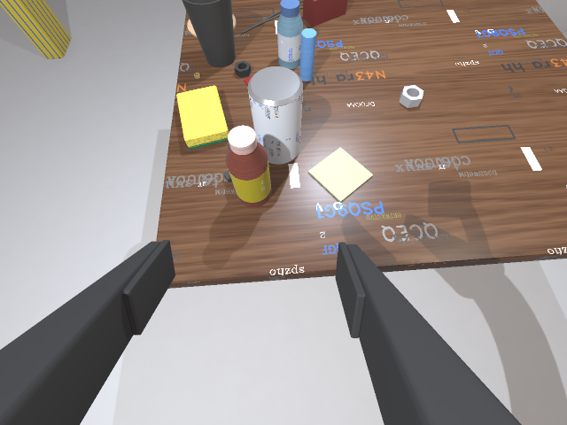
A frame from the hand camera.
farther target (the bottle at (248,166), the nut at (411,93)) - The nut.
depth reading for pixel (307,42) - 0.441m.
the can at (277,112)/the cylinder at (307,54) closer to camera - The can.
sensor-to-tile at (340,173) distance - 0.417m.
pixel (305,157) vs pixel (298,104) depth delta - 0.098m.
